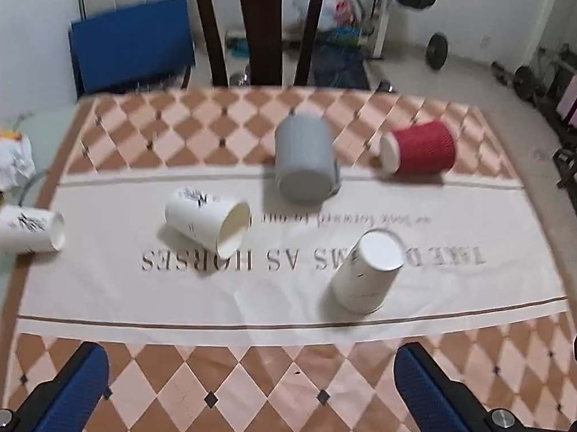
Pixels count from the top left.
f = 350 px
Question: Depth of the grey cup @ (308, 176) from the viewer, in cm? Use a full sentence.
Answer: The distance between the lens and the grey cup @ (308, 176) is 42 centimeters.

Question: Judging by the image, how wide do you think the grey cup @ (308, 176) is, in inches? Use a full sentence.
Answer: The width of the grey cup @ (308, 176) is 3 inches.

